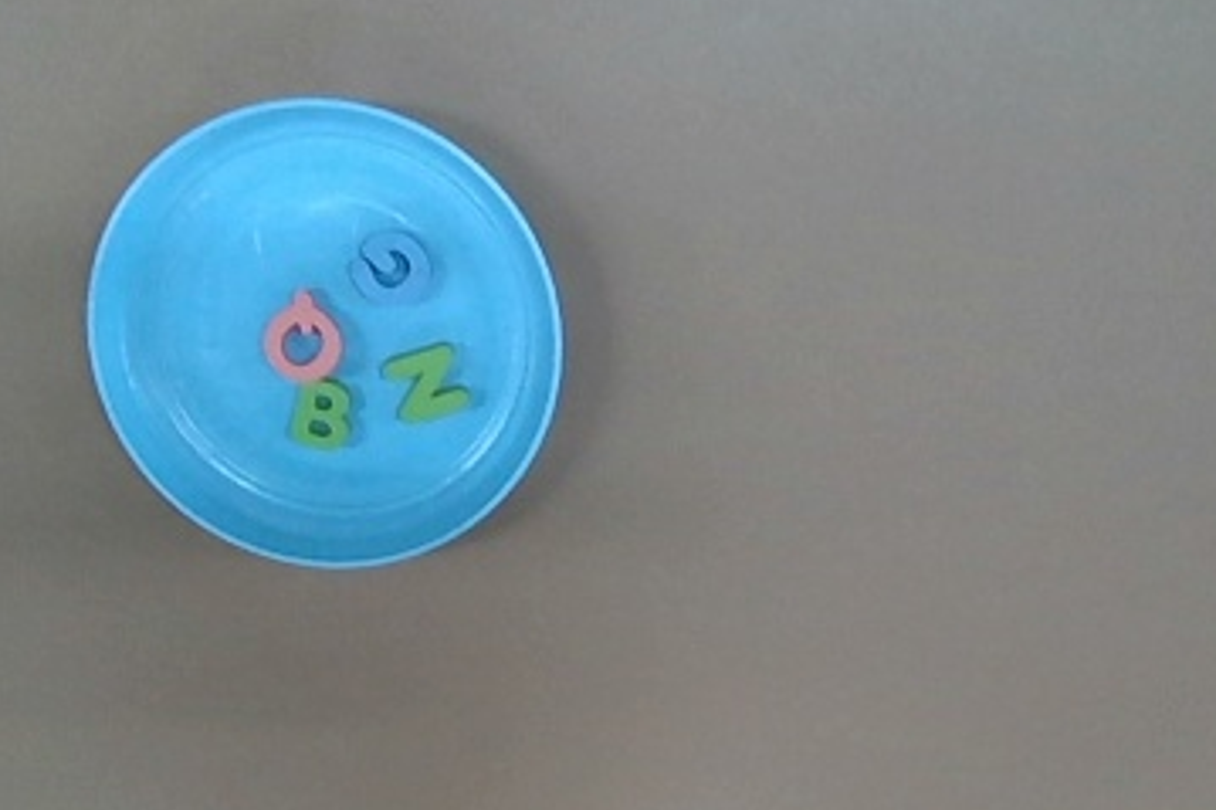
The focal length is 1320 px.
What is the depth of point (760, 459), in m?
0.587
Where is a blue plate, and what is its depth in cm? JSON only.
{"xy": [323, 310], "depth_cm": 56.1}
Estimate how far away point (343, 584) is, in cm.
60.9
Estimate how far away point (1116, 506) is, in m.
0.592
